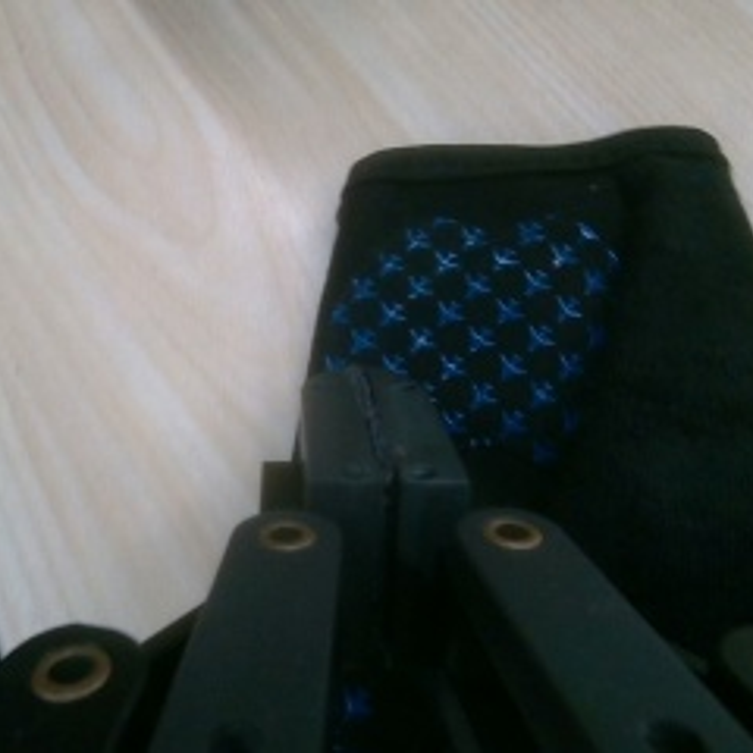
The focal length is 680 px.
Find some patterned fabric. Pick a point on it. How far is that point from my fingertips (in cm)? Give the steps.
Where the fingertips would meet: at (347, 416), depth ≈ 11.2 cm
Patterned fabric: at (472, 305), depth ≈ 10.7 cm
Forward = object depth − fingertip depth = 10.7 − 11.2 = -0.5 cm
Right of the fingertips ≈ 1.9 cm
Down from the fingertips ≈ -1.8 cm
Distance = √(forward² + right² + down²) = √((-0.5)² + 1.9² + (-1.8)²) = 2.7 cm
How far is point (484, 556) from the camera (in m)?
0.07
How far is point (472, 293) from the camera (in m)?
0.11
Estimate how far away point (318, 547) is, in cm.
7.0
